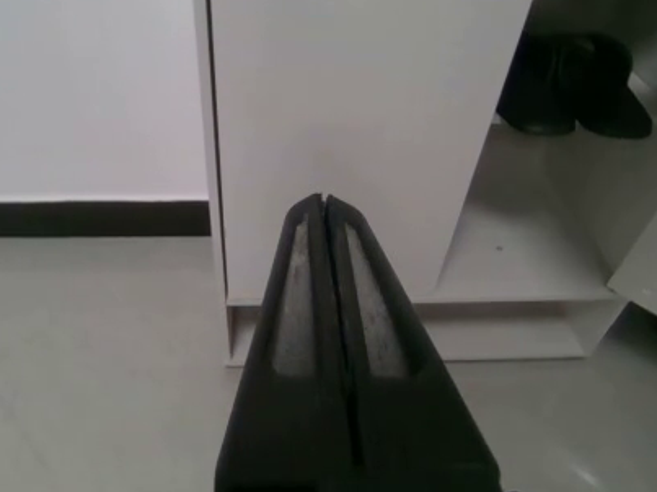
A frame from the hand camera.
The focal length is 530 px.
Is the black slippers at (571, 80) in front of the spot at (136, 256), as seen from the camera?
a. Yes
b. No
a
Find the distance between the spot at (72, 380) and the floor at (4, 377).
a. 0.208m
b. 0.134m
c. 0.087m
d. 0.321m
c
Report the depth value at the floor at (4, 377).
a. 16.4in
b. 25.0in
b
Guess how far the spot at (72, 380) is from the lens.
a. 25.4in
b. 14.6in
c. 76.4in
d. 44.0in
a
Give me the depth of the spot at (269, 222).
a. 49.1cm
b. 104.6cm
a
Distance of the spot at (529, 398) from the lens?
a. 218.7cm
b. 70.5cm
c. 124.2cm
b
